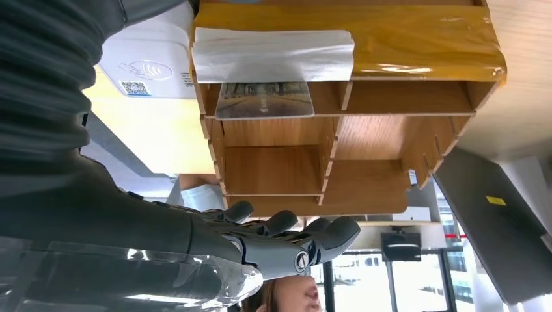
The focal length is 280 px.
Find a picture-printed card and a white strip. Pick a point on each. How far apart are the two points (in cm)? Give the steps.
Picture-printed card: at (263, 99), depth ~ 16.2 cm
White strip: at (274, 54), depth ~ 16.2 cm
Difference across the image ~ 2.6 cm
Depth difference = 16.2 - 16.2 = 0.0 cm
Distance = sqrt(difference across the image**2 + depth difference**2) = sqrt(2.6**2 + 0.0**2) = 2.6 cm
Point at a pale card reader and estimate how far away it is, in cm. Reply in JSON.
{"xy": [148, 64], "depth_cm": 21.7}
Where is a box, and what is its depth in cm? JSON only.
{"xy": [364, 130], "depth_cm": 27.8}
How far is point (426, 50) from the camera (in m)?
0.178
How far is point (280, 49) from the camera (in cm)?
16.2
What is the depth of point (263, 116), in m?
0.150
